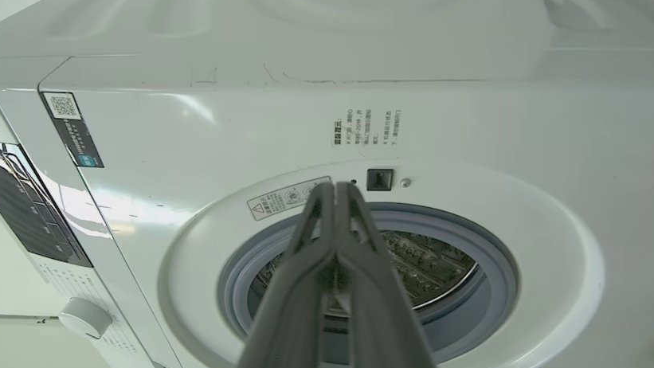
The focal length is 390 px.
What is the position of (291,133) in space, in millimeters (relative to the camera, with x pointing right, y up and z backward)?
(-26, 37, -286)

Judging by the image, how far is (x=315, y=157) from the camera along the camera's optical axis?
300mm

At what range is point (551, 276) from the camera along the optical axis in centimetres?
42.9

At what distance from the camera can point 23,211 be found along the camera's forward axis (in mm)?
359

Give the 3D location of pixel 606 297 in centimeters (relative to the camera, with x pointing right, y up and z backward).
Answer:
(30.3, -12.3, -41.9)

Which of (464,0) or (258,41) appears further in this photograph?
(464,0)

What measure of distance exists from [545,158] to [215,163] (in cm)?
25.5

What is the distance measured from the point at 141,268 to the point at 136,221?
0.071 metres

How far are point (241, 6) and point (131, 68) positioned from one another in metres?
0.163

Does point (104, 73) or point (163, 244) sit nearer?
point (104, 73)

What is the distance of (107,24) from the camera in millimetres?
349

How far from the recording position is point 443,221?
0.370 m

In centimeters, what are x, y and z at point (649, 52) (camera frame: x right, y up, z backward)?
(25.4, 10.4, -29.6)

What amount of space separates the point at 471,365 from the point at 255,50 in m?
0.520

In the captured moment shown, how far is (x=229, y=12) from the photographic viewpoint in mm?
386

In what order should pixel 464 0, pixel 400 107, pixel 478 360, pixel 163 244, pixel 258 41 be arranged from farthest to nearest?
pixel 478 360 → pixel 464 0 → pixel 163 244 → pixel 258 41 → pixel 400 107

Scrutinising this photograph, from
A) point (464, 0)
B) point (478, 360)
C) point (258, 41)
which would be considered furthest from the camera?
point (478, 360)

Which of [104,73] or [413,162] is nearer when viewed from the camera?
[104,73]

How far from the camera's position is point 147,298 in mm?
432

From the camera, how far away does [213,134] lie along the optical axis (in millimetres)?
287

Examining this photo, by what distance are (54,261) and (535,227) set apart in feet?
1.612

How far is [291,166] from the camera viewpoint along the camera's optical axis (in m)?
0.305

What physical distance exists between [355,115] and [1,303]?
1.690 m
